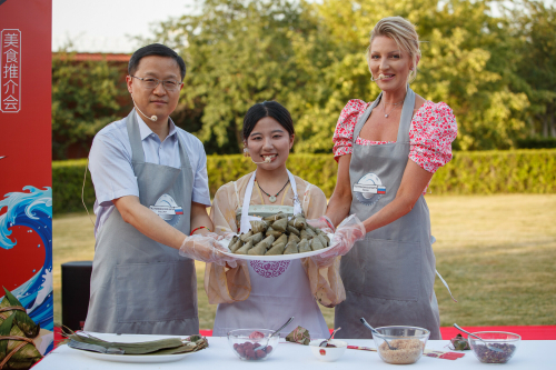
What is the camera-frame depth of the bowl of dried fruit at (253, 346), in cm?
180.3
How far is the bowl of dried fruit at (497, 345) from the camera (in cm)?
176.0
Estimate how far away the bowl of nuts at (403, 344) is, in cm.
177.5
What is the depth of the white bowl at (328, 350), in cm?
179.2
